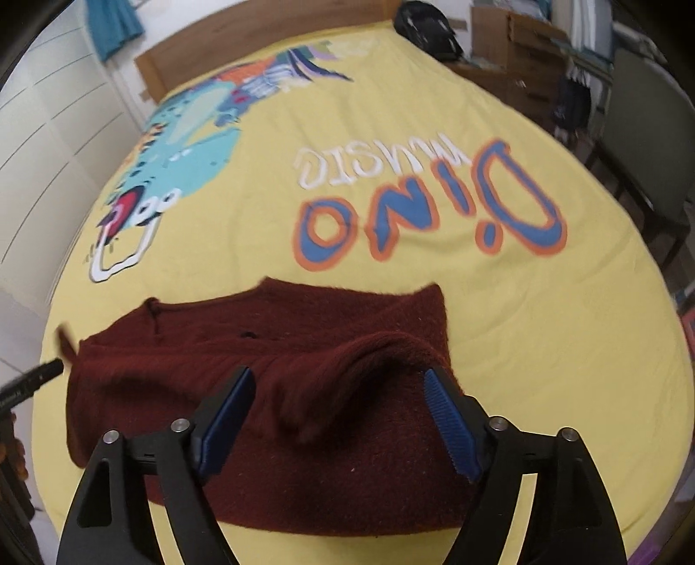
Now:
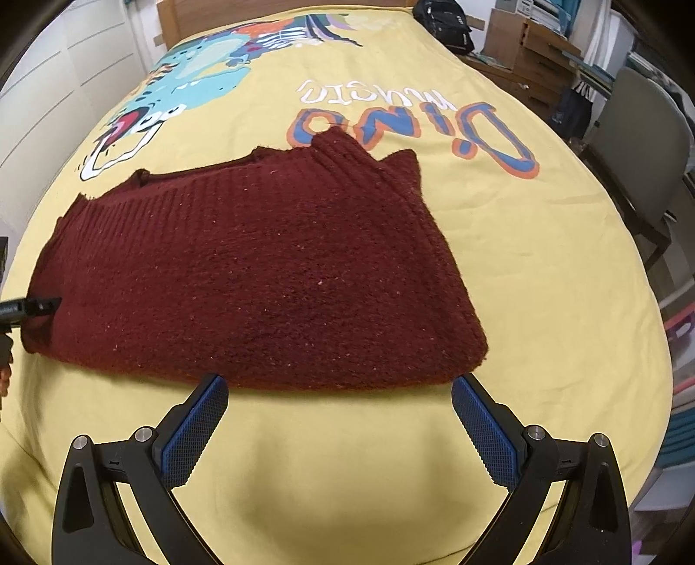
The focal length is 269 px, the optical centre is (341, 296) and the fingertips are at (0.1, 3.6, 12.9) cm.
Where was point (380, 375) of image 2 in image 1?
[412, 518]
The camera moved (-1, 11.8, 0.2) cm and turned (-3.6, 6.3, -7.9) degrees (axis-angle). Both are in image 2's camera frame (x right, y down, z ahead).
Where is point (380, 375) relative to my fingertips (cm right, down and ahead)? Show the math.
Match in image 1: (412, 518)
Lens distortion: too large to triangulate
Depth ≈ 16.3 cm
Right of the camera ≈ 2.4 cm
Down from the camera ≈ 5.0 cm
From the fingertips = (right, down, depth) − fingertips = (2.4, 5.0, 16.3) − (0.1, 3.6, 12.9) = (2.3, 1.4, 3.4) cm
Between the fingers? no
